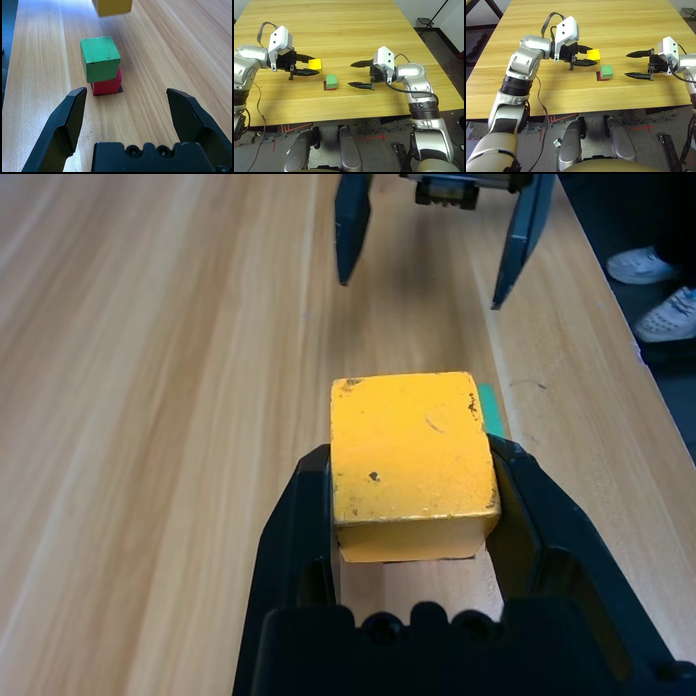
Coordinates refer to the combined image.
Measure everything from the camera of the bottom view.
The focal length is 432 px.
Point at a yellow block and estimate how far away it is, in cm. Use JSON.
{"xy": [410, 464], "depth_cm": 10.7}
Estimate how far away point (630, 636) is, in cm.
6.4
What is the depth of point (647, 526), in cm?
22.0
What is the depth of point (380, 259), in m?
0.362
